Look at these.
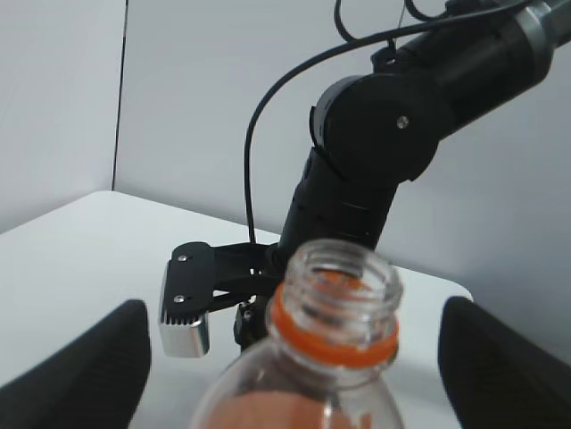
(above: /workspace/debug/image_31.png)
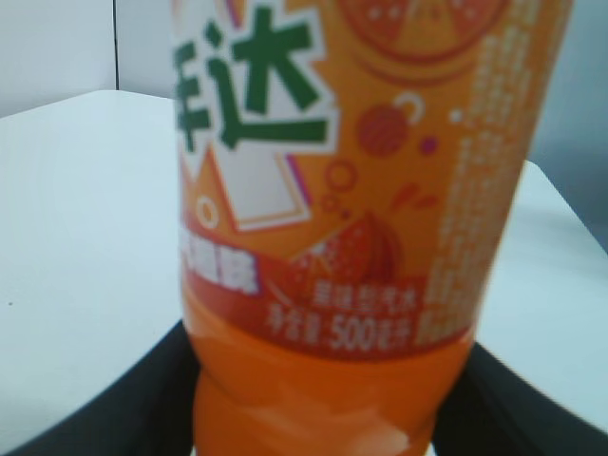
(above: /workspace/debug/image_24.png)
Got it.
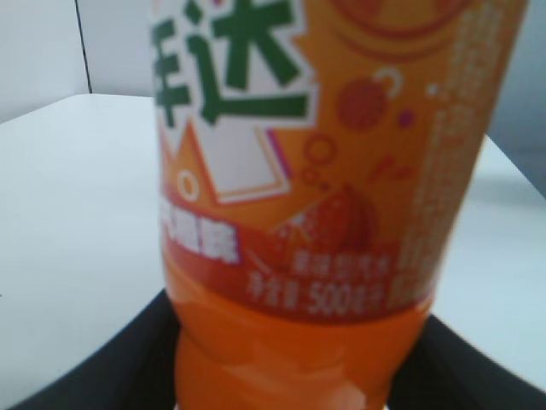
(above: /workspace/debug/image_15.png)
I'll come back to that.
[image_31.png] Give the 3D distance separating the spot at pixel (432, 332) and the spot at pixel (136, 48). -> 54.4 centimeters
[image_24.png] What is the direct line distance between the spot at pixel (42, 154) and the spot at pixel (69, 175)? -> 4.3 centimeters
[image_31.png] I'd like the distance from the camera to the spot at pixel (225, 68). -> 61.8 centimeters
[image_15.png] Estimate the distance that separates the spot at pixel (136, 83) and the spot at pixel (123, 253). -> 42.9 centimeters
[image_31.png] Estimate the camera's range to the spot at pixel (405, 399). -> 37.4 centimeters
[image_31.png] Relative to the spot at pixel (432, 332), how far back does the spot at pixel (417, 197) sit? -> 12.1 centimeters
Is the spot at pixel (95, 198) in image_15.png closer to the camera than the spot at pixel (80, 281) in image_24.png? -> No
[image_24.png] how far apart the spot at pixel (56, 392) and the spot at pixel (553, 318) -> 24.6 centimeters
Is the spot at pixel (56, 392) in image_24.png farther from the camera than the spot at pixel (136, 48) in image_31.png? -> No
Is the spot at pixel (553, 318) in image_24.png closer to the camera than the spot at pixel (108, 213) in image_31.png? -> Yes
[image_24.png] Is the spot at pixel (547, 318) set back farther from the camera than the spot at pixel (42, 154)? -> No
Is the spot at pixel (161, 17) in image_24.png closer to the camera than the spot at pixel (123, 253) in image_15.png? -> No
